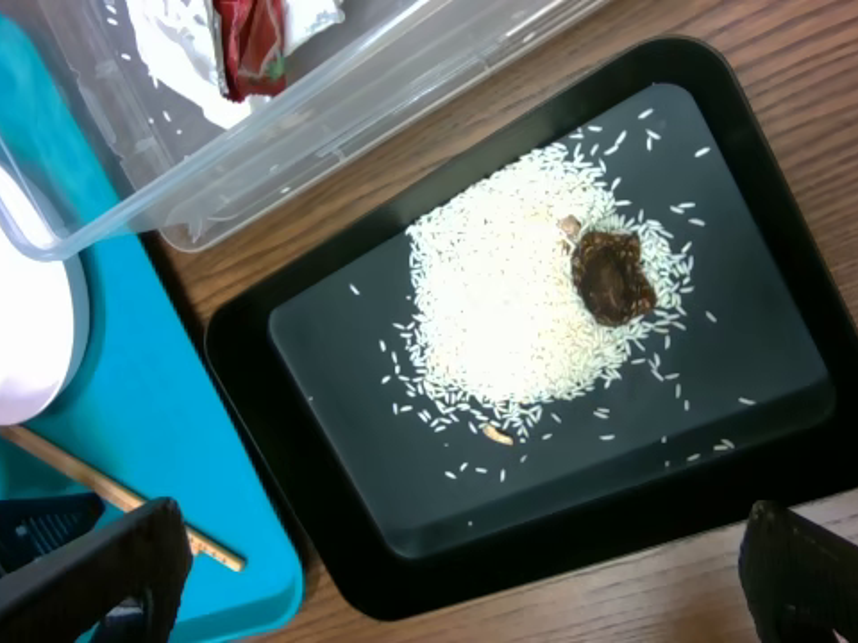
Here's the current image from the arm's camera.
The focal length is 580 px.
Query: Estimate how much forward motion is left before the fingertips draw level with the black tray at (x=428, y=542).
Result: 17.7 centimetres
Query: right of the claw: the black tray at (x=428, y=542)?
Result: no
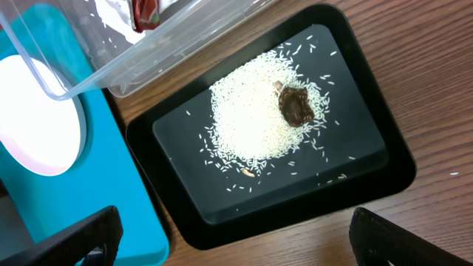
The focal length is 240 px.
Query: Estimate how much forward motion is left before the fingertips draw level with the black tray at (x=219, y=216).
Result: 18.1 centimetres
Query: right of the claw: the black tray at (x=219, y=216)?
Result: no
